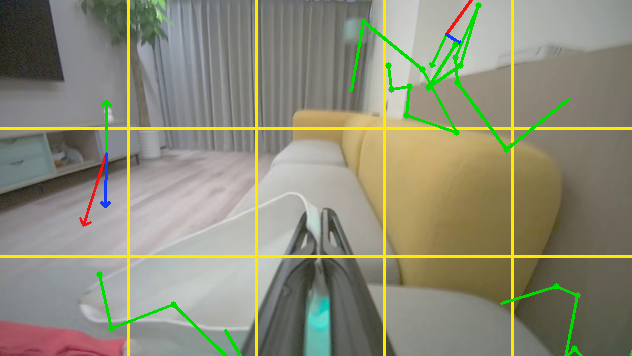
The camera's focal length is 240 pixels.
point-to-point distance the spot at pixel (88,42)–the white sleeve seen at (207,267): 11.7 ft.
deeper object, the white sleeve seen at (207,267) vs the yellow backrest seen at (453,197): The yellow backrest.
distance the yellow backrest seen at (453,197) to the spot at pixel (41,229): 6.9 ft.
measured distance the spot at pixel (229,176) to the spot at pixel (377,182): 6.1 ft.
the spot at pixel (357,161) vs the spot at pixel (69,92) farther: The spot at pixel (69,92).
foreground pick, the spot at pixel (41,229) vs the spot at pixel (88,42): The spot at pixel (41,229).
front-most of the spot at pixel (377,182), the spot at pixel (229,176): The spot at pixel (377,182).
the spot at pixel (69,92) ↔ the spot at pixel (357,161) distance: 9.1 ft.
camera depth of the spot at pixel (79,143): 7.3 ft.
